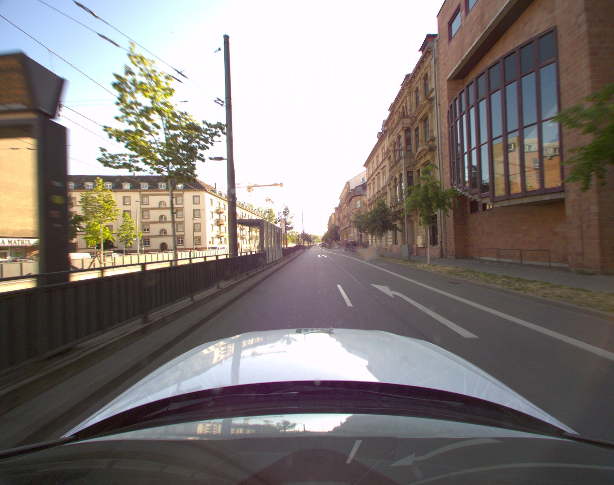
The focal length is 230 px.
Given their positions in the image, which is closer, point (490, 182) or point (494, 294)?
point (494, 294)

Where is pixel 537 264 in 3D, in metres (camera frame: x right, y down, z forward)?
(11.10, 1.14, 11.27)

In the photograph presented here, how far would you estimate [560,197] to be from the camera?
9.25 meters

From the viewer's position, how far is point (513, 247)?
12735 mm

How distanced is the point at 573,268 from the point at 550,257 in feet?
7.11

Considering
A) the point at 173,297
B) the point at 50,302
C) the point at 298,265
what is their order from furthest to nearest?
the point at 298,265 > the point at 173,297 > the point at 50,302

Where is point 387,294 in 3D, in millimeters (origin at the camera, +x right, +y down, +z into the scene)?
(2261, 1568, 6811)

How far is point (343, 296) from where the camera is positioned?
22.0 feet

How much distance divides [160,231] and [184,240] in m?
5.66

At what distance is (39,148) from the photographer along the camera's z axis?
2.55 m

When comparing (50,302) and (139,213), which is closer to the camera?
(50,302)

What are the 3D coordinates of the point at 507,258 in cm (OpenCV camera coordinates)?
(1125, 96, 1316)

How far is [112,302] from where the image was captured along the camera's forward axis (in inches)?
127

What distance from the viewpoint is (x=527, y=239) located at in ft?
38.9

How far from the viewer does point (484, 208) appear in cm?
1491

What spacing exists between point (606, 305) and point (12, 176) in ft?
150

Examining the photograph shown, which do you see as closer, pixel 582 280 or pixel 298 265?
pixel 582 280

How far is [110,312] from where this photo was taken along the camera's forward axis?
10.3 feet

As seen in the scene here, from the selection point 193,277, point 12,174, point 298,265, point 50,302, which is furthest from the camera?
point 12,174

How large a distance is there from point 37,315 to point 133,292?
3.84 feet

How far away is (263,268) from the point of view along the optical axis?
39.6 feet

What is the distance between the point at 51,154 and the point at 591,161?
9802 mm

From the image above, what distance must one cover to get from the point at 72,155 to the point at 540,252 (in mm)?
16481
